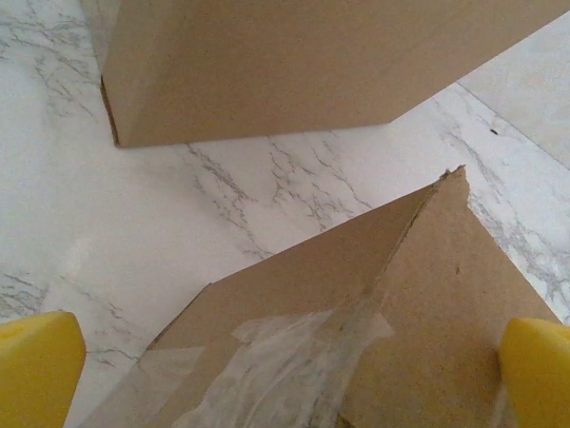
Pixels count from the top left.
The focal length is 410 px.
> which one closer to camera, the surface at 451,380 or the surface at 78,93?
surface at 451,380
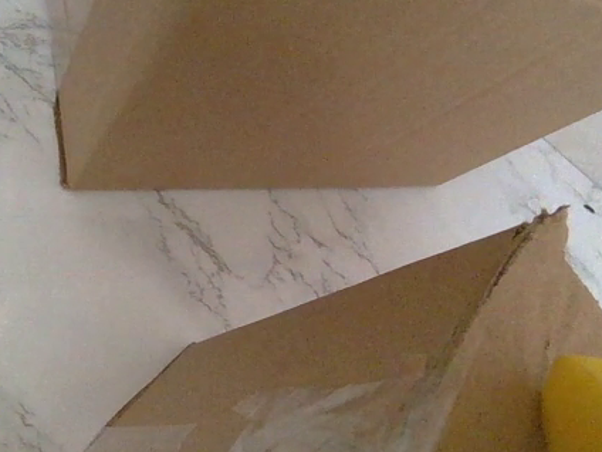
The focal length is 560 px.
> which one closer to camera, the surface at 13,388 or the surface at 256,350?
surface at 256,350
